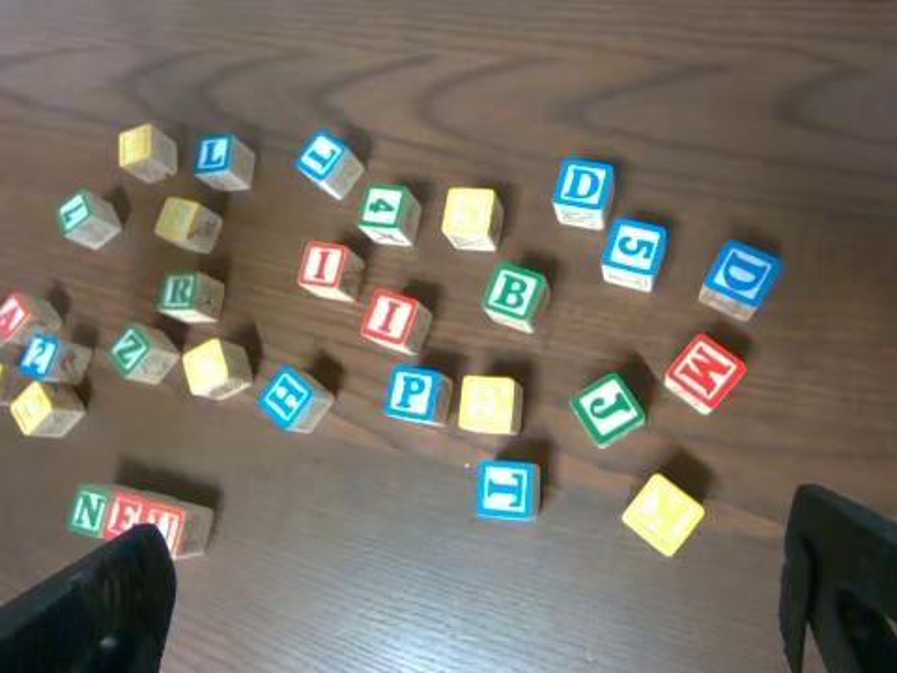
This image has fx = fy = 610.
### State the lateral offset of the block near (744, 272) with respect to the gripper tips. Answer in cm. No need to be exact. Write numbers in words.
fifteen centimetres to the right

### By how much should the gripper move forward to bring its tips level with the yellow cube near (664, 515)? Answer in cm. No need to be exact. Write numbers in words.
seventeen centimetres

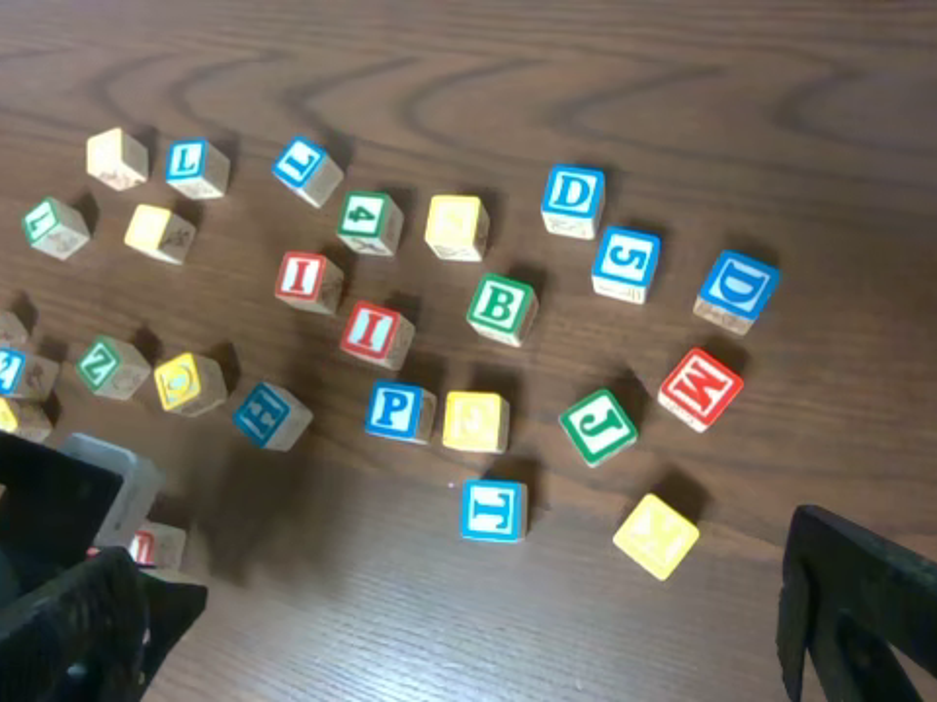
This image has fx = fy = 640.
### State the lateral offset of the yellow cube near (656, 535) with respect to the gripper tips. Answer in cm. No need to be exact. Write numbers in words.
ten centimetres to the right

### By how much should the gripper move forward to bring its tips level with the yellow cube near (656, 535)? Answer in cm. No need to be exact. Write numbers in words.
seventeen centimetres

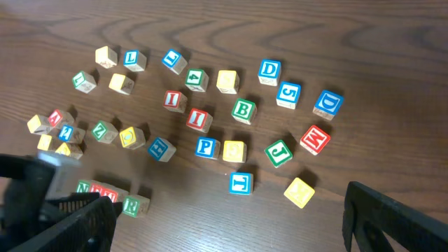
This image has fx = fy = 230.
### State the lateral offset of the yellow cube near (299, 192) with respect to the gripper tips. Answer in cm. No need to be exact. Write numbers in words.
ten centimetres to the right

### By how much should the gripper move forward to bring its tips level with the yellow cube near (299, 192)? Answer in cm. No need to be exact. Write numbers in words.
seventeen centimetres

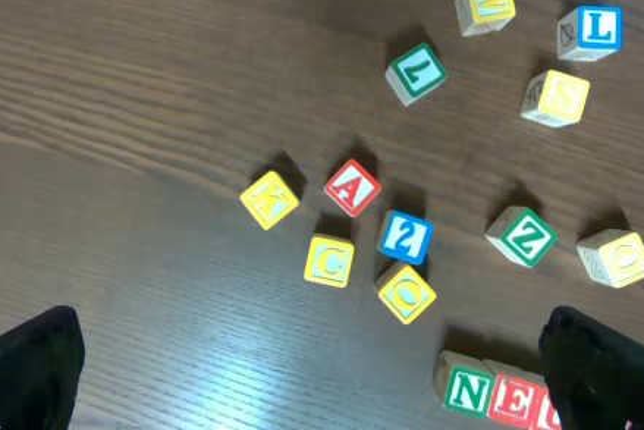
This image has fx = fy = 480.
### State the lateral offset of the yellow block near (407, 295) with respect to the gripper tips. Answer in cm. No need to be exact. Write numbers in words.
seven centimetres to the right

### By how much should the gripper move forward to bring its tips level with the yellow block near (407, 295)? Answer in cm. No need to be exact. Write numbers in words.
eighteen centimetres

